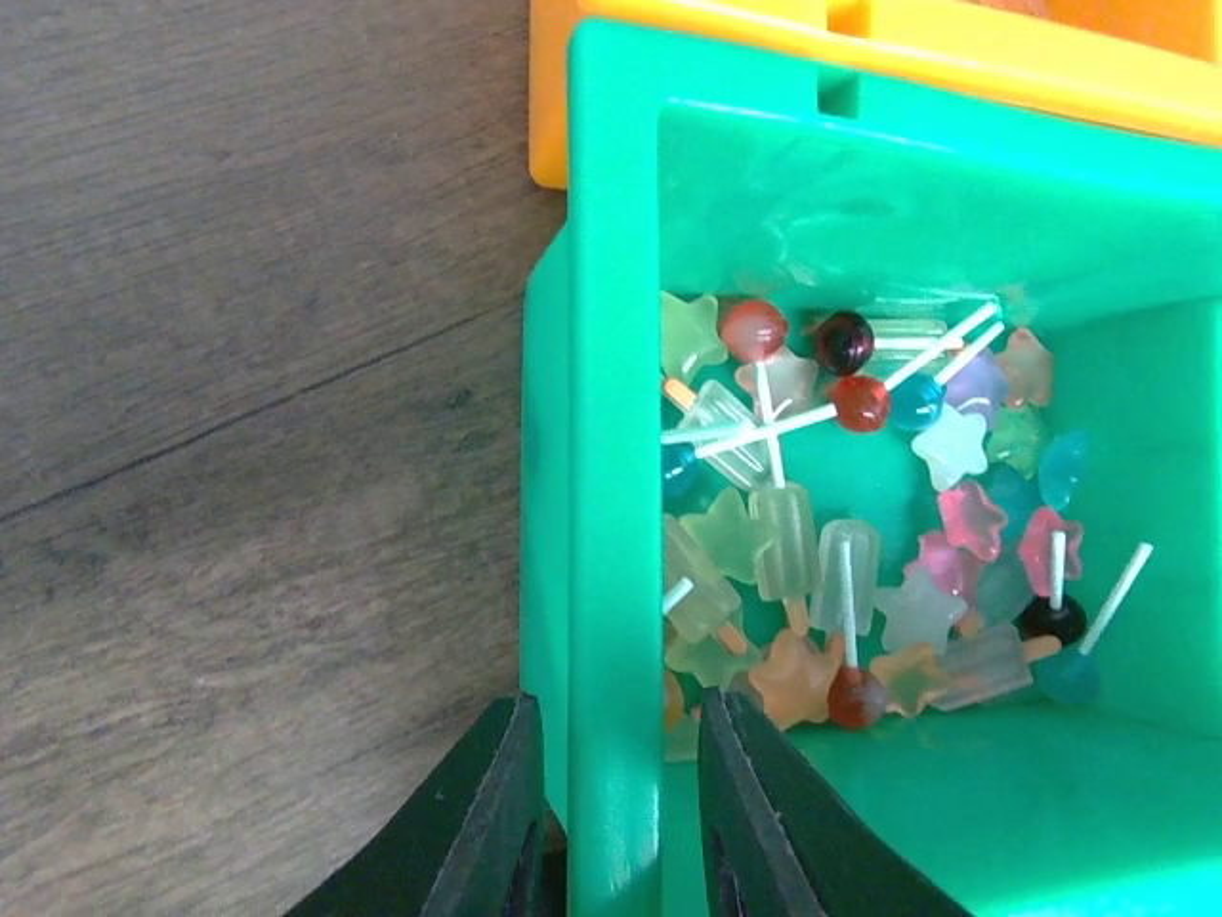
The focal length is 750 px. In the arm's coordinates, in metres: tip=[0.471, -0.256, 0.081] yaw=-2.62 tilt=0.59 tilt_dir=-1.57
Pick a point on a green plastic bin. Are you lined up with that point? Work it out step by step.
Green plastic bin: pixel (739, 170)
Going straight down, the gripper lands at: (623, 737)
Error right in the picture: about 0.020 m
Error up in the picture: about 0.079 m
Picture right, in the arm's axes = (cos(yaw), sin(yaw)) = (cos(-2.62), sin(-2.62)) = (-0.867, -0.498)
Picture up, in the arm's axes = (-sin(yaw), cos(yaw)) = (0.498, -0.867)
Move = error right * picture right + error up * picture up = 0.020 * (-0.867, -0.498) + 0.079 * (0.498, -0.867) = (0.022, -0.078) m
Goal = tip + move = (0.471, -0.256) + (0.022, -0.078) = (0.493, -0.334) m
Length of the move = sqrt(0.022^2 + (-0.078)^2) = 0.081 m
Lined up (within 0.02 m)? 0.081 >= 0.02, so no
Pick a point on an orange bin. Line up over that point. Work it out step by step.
Orange bin: pixel (1135, 65)
Going straight down, the gripper lands at: (623, 737)
Error right in the picture: about 0.087 m
Error up in the picture: about 0.102 m
Picture right, in the arm's axes = (cos(yaw), sin(yaw)) = (cos(-2.62), sin(-2.62)) = (-0.867, -0.498)
Picture up, in the arm's axes = (-sin(yaw), cos(yaw)) = (0.498, -0.867)
Move = error right * picture right + error up * picture up = 0.087 * (-0.867, -0.498) + 0.102 * (0.498, -0.867) = (-0.025, -0.132) m
Goal = tip + move = (0.471, -0.256) + (-0.025, -0.132) = (0.446, -0.388) m
Length of the move = sqrt((-0.025)^2 + (-0.132)^2) = 0.134 m
Lined up before the move (within 0.02 m)? 0.134 >= 0.02, so no
